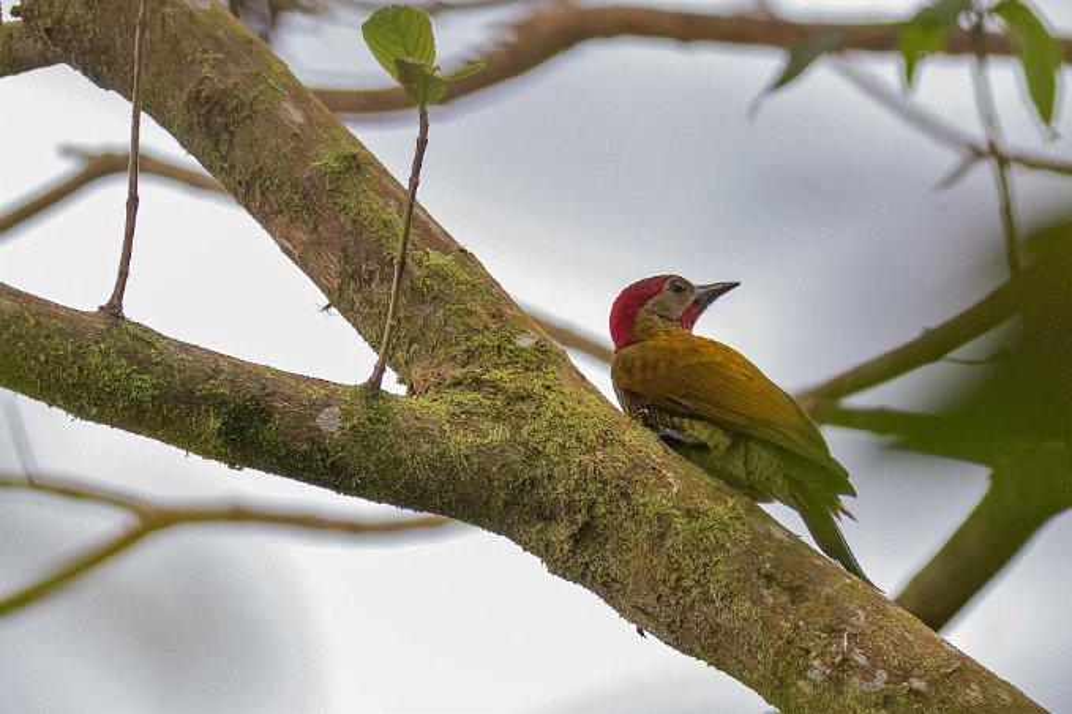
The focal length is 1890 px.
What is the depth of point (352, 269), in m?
0.990
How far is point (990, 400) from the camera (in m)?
0.429
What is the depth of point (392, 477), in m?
0.824
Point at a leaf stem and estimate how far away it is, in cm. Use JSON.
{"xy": [400, 256], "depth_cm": 80.3}
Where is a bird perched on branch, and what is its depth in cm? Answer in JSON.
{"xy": [722, 408], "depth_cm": 101.5}
